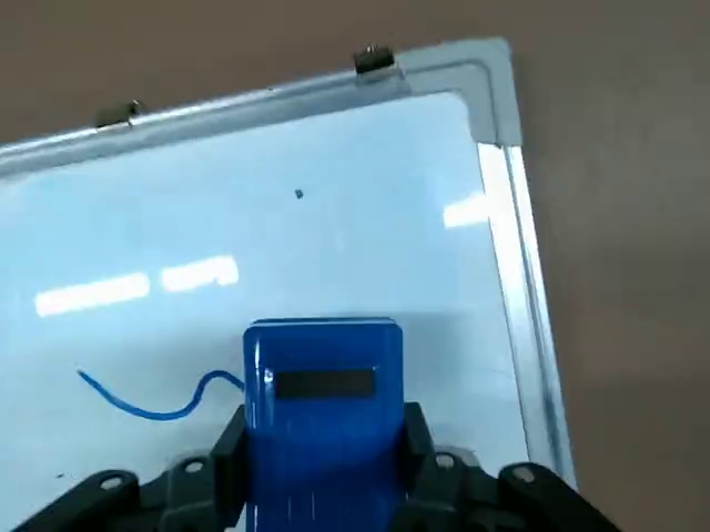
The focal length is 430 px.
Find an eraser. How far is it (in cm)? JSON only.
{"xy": [322, 387], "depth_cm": 13.1}
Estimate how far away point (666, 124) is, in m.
0.18
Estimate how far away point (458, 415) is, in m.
0.18
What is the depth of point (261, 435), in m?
0.13
